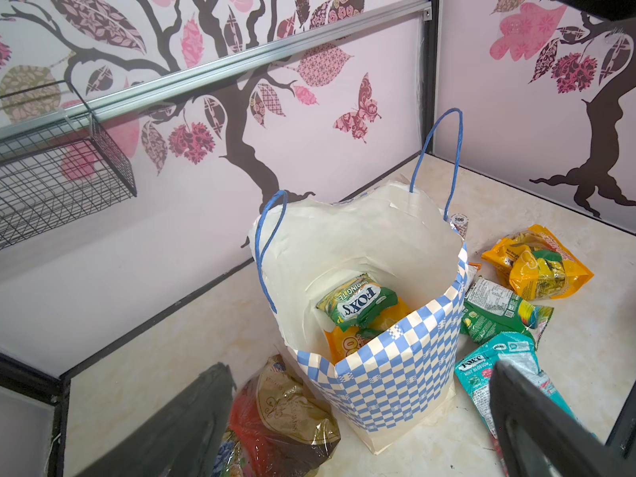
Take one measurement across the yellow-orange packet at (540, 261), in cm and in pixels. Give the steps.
Real size ≈ 13.3 cm
Edges: (513, 290), (560, 242)
Size in the image = √((560 − 513)² + (290 − 242)²) = 67 px
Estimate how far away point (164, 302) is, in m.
0.662
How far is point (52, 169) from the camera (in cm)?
44.4
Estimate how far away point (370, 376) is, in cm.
25.0
